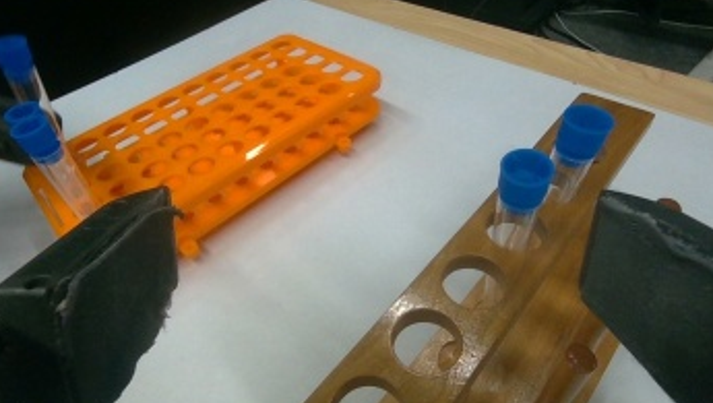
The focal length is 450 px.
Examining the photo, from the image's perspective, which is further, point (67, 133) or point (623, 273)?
point (67, 133)

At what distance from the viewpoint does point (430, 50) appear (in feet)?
1.48

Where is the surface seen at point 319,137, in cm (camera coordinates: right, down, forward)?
(-2.8, -4.8, 33.5)

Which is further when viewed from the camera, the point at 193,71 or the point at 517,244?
the point at 193,71

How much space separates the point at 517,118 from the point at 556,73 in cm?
11.7

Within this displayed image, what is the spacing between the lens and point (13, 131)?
0.634 feet

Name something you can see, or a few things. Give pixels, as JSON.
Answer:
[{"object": "wooden rack", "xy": [474, 298]}]

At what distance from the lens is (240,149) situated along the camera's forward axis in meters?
0.30

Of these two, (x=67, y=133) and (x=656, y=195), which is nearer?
(x=656, y=195)

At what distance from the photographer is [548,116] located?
36.2 cm

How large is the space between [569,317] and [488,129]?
17.3 centimetres

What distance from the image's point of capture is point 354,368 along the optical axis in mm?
145

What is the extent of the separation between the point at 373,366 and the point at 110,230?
100mm

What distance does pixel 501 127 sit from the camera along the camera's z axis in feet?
1.17

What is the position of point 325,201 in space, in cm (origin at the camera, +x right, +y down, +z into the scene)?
(-2.2, 0.0, 31.8)

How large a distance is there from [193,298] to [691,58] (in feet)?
5.99

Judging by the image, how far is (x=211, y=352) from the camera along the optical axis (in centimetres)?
24.5

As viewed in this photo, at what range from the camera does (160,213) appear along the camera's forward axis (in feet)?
0.26
